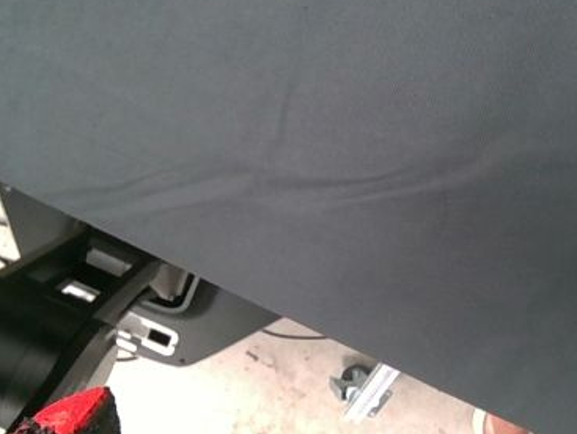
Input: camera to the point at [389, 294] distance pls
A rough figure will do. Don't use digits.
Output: twenty-seven centimetres
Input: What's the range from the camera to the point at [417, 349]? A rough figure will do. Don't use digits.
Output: twenty-eight centimetres
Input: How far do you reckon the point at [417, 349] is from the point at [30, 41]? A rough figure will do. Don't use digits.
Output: twenty-one centimetres
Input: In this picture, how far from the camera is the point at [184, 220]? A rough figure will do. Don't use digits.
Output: twenty-seven centimetres
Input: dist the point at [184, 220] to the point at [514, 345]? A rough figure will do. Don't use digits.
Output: sixteen centimetres
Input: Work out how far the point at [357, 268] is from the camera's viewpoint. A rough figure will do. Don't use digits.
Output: twenty-seven centimetres
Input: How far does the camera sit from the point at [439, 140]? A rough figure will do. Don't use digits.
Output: twenty-four centimetres
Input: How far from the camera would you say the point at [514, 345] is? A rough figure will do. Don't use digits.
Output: twenty-seven centimetres
